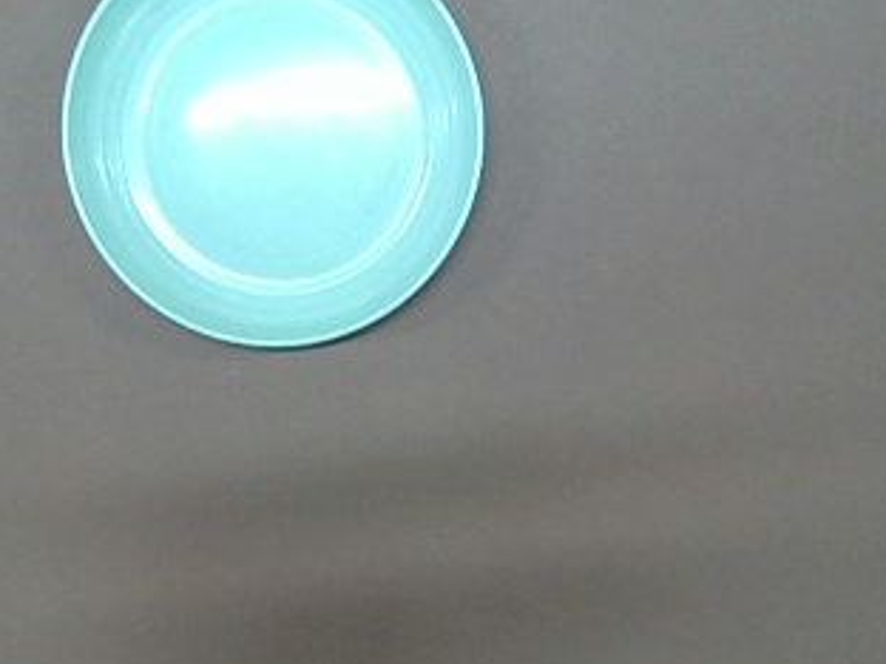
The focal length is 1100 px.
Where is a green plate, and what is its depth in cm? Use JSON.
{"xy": [274, 114], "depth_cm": 53.1}
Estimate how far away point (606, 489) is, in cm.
56.1
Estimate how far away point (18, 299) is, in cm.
55.1
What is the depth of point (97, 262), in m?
0.55
